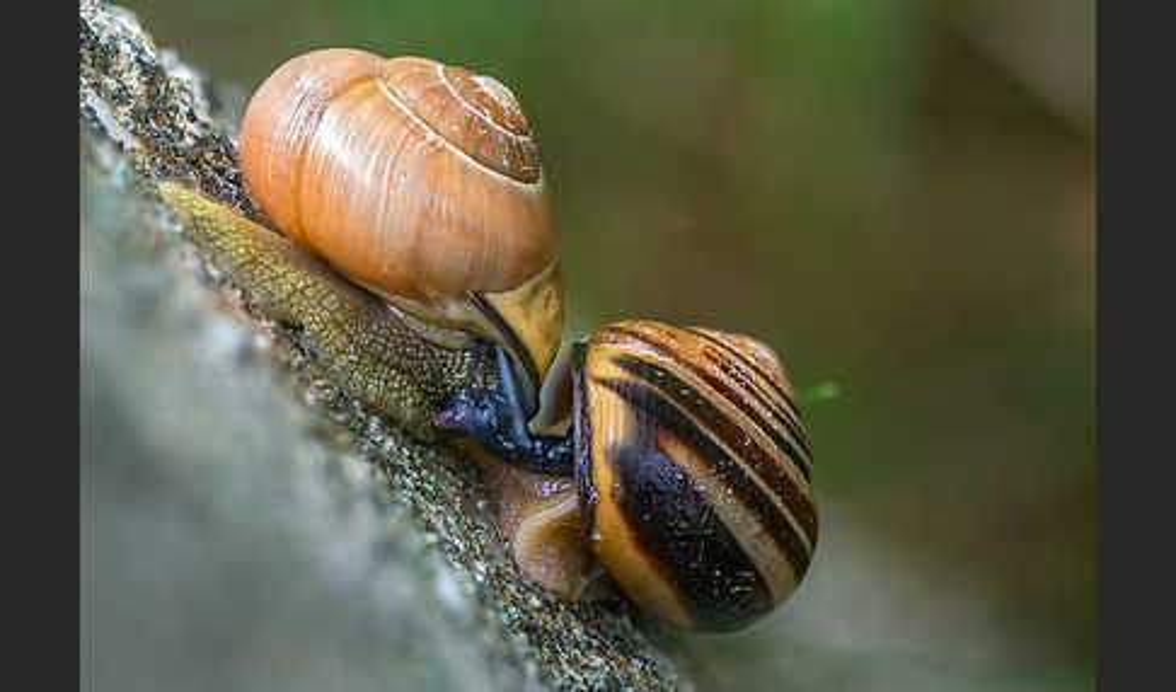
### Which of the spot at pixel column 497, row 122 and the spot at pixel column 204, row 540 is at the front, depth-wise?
The spot at pixel column 204, row 540.

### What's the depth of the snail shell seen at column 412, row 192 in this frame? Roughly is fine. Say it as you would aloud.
Eighty-four millimetres.

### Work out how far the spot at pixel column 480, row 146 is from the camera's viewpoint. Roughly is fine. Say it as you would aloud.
Eighty-seven millimetres.

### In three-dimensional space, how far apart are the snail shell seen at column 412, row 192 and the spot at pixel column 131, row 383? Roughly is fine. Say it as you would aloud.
Twenty-five millimetres.

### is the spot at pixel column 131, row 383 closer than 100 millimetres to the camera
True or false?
True.

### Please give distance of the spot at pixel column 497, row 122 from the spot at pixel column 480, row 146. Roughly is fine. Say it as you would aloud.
Two millimetres.

